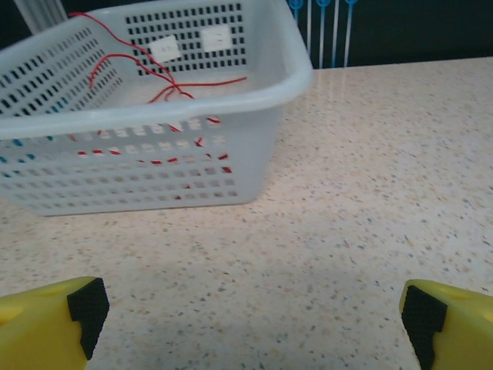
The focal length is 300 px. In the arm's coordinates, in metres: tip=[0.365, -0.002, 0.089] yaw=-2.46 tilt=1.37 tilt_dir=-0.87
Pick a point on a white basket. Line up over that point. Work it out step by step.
White basket: at (54, 173)
Where the gripper would land: below the image
Offset right in the image ≈ -0.135 m
Offset up in the image ≈ 0.105 m
Image right, in the arm's axes = (cos(yaw), sin(yaw)) = (cos(-2.46), sin(-2.46)) = (-0.777, -0.630)
Image up, in the arm's axes = (-sin(yaw), cos(yaw)) = (0.630, -0.777)
Move = offset right * image right + offset up * image up = -0.135 * (-0.777, -0.630) + 0.105 * (0.630, -0.777) = (0.171, 0.003) m
Goal = tip + move = (0.365, -0.002) + (0.171, 0.003) = (0.536, 0.001) m
Distance to move = sqrt(0.171^2 + 0.003^2) = 0.171 m
Already lined up (within 0.02 m)? 0.171 >= 0.02, so no
